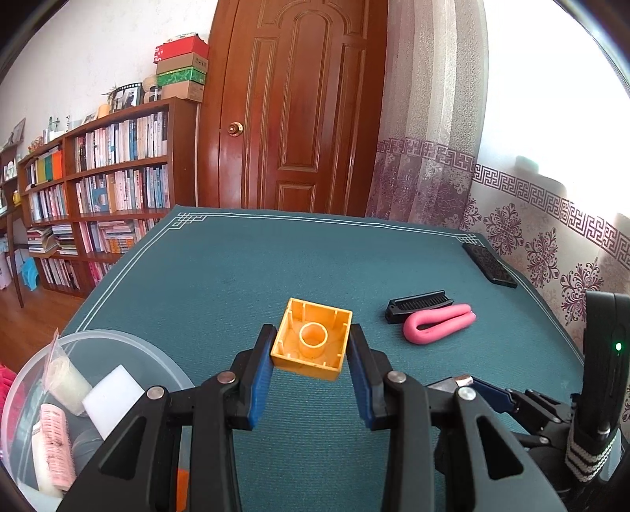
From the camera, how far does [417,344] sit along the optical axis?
0.736 ft

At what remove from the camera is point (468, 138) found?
17.93 inches

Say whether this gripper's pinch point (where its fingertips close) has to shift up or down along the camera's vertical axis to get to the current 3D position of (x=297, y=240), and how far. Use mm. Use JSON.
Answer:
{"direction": "up", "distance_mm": 84}

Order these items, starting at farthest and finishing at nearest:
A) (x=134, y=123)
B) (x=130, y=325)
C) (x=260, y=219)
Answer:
(x=134, y=123), (x=260, y=219), (x=130, y=325)

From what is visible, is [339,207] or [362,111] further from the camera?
[339,207]

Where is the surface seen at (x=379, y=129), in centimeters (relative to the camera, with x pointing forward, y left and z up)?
(95.9, -32.0, 65.0)

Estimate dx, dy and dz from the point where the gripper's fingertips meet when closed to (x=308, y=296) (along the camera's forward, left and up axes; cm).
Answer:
(15.1, 0.2, 0.3)

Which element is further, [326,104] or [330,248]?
[326,104]

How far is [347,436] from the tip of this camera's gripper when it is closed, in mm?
93

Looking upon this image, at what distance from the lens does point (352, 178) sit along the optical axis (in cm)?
109.2

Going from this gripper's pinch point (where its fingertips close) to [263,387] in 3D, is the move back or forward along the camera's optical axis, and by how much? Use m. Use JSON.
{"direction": "back", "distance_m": 0.049}

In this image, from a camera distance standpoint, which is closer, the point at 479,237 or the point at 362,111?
the point at 479,237

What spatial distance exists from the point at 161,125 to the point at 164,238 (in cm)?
81.2

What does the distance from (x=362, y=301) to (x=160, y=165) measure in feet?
3.50

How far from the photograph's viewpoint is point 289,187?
1101mm

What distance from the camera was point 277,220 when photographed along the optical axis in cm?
46.9

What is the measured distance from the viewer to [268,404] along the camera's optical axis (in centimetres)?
16.3

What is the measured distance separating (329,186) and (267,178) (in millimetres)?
298

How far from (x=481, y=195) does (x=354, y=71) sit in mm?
831

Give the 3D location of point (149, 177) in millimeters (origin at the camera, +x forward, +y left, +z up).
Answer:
(885, 748, 428)

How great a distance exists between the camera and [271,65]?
0.79 metres

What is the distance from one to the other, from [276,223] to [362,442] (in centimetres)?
39.2

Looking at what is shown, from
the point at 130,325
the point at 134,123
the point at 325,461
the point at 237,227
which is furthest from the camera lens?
the point at 134,123

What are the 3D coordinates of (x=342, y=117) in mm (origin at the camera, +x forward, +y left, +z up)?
(945, -146, 693)

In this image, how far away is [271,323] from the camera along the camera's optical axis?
239mm

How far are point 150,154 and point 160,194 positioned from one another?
7.99 inches

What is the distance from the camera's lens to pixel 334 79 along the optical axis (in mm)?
849
